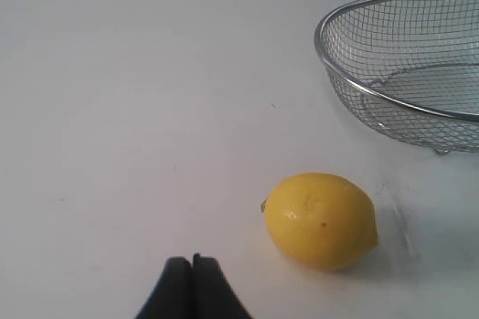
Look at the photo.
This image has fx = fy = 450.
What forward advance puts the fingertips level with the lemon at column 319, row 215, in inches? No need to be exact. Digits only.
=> 4
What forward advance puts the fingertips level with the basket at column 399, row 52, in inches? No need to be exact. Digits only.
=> 14
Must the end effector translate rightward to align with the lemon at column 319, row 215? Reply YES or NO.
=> YES.
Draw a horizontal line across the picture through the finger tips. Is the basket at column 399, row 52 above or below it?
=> Above.
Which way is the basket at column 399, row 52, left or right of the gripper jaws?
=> right
